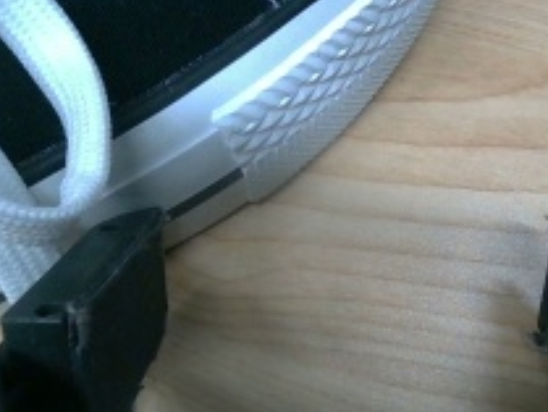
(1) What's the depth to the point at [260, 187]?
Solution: 113 millimetres
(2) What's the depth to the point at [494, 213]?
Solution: 117 millimetres
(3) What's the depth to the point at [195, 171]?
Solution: 99 millimetres
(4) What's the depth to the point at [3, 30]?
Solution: 83 millimetres
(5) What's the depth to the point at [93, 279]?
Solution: 69 millimetres
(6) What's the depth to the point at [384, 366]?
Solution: 103 millimetres
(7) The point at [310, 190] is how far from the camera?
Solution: 121 millimetres
